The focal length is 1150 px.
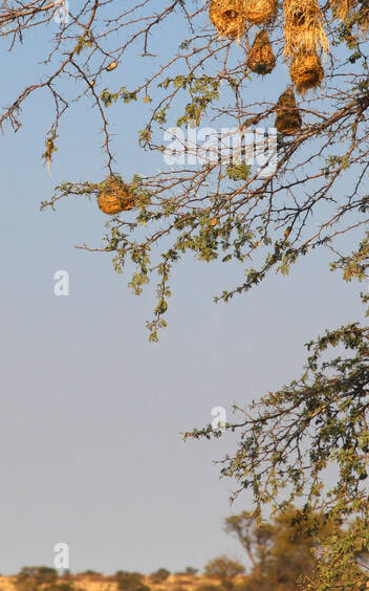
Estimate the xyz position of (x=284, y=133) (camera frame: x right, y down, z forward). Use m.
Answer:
(0.55, -0.88, 6.20)

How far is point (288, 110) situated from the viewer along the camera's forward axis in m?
5.81

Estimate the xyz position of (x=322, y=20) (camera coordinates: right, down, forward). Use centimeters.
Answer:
(60, -119, 489)

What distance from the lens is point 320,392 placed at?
6.67 metres

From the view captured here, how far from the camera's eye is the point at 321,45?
4.70 metres

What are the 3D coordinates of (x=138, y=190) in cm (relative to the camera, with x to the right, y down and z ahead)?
(-23, -55, 592)

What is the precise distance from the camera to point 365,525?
600 cm

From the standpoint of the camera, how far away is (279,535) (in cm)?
2979

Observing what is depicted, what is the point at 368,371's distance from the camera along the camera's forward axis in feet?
21.3

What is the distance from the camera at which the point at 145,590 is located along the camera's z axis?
64686 mm

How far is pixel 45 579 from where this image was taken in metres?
63.9

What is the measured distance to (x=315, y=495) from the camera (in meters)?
6.55
